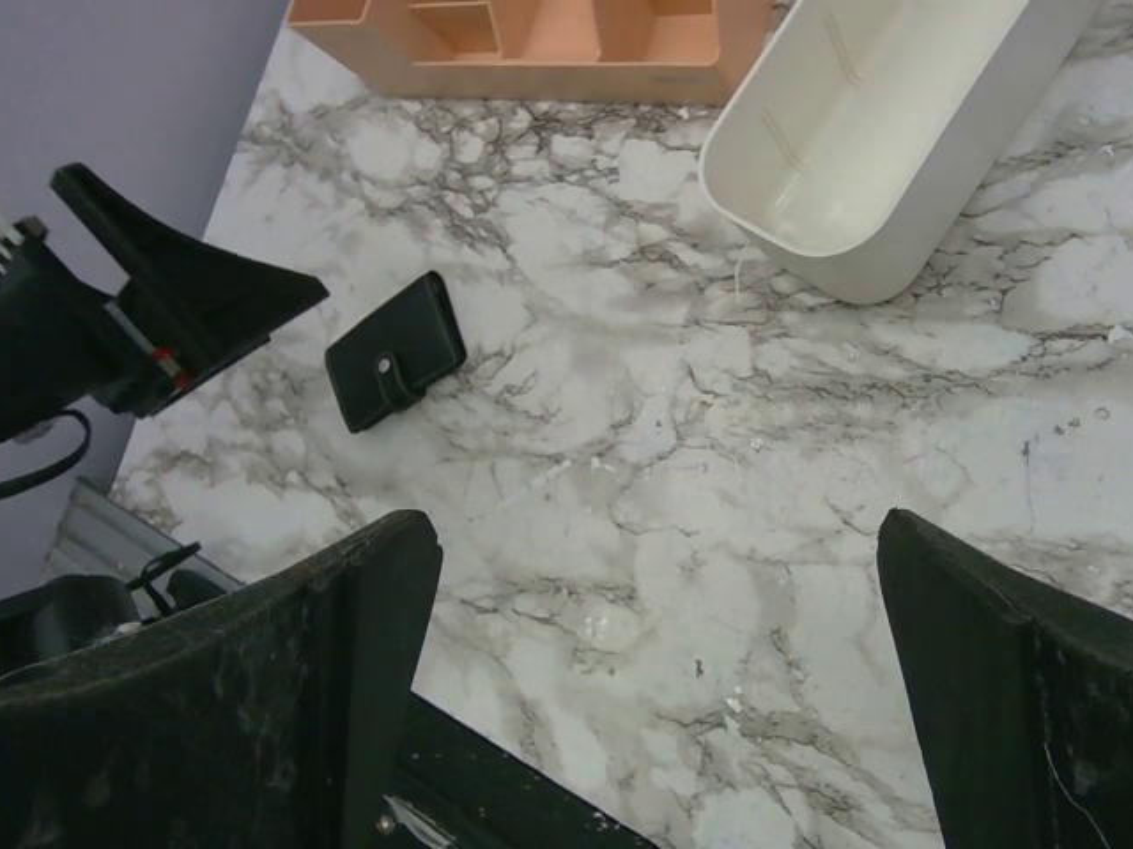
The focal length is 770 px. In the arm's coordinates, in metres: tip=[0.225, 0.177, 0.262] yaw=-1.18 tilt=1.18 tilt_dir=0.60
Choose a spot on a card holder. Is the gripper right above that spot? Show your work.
Card holder: pixel (397, 352)
Where the gripper would land: (904, 587)
Offset right in the picture ≈ -0.321 m
Offset up in the picture ≈ 0.166 m
Picture right, in the arm's axes = (cos(yaw), sin(yaw)) = (cos(-1.18), sin(-1.18)) = (0.381, -0.925)
Picture up, in the arm's axes = (-sin(yaw), cos(yaw)) = (0.925, 0.381)
Move = offset right · picture right + offset up · picture up = -0.321 · (0.381, -0.925) + 0.166 · (0.925, 0.381) = (0.031, 0.360) m
New position = tip + move = (0.225, 0.177) + (0.031, 0.360) = (0.256, 0.537) m
Length of the move = √(0.031² + 0.360²) = 0.361 m
Lined up (within 0.02 m)? 0.361 ≥ 0.02, so no
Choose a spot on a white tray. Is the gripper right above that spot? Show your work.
White tray: pixel (882, 105)
Where the gripper would land: (904, 587)
Offset right in the picture ≈ 0.012 m (measured in the arm's xy plane; from this camera angle, the point appears left of the landing spot)
Offset up in the picture ≈ 0.257 m
Picture right, in the arm's axes = (cos(yaw), sin(yaw)) = (cos(-1.18), sin(-1.18)) = (0.381, -0.925)
Picture up, in the arm's axes = (-sin(yaw), cos(yaw)) = (0.925, 0.381)
Move = offset right · picture right + offset up · picture up = 0.012 · (0.381, -0.925) + 0.257 · (0.925, 0.381) = (0.242, 0.087) m
New position = tip + move = (0.225, 0.177) + (0.242, 0.087) = (0.467, 0.264) m
Length of the move = √(0.242² + 0.087²) = 0.257 m
Lined up (within 0.02 m)? 0.257 ≥ 0.02, so no
